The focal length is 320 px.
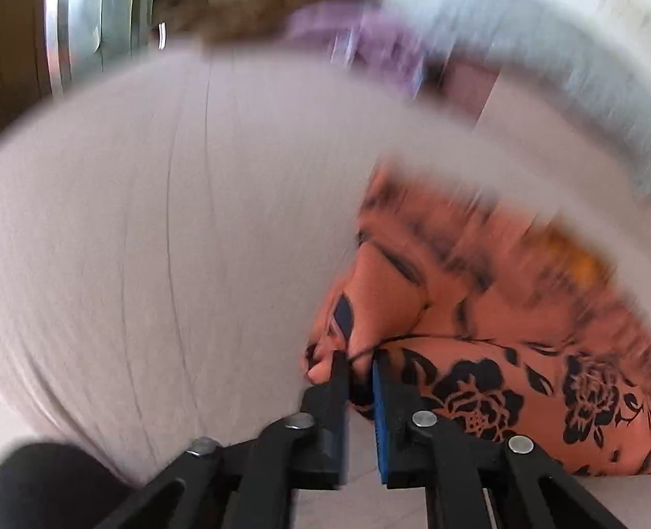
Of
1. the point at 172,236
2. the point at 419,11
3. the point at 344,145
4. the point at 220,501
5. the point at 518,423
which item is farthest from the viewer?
the point at 419,11

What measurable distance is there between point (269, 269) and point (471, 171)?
312 mm

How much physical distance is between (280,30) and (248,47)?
68 millimetres

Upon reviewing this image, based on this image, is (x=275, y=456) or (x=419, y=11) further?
(x=419, y=11)

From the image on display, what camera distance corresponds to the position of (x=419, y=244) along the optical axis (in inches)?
8.38

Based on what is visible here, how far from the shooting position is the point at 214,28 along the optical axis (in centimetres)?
43.1

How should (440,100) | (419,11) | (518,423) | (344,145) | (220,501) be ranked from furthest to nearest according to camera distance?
1. (440,100)
2. (419,11)
3. (344,145)
4. (518,423)
5. (220,501)

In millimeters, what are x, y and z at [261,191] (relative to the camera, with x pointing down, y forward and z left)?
(-54, 230, 48)

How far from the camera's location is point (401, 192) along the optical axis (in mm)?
249

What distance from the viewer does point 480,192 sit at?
335 millimetres

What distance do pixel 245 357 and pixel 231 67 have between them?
0.443 metres

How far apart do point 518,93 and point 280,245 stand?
0.582m

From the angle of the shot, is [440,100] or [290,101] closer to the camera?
[290,101]

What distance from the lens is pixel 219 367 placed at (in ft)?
0.459

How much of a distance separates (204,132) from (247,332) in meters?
0.212

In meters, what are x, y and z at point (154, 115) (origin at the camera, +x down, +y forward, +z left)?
(-0.159, 0.276, 0.186)

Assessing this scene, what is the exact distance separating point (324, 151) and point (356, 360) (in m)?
0.230

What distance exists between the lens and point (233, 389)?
135 millimetres

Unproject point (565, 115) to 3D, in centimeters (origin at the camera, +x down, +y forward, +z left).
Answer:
(-31.0, 44.5, -47.0)

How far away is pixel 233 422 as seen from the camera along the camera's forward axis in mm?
125

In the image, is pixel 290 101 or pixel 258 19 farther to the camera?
pixel 258 19

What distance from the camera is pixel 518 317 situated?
7.76 inches

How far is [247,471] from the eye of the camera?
56 millimetres
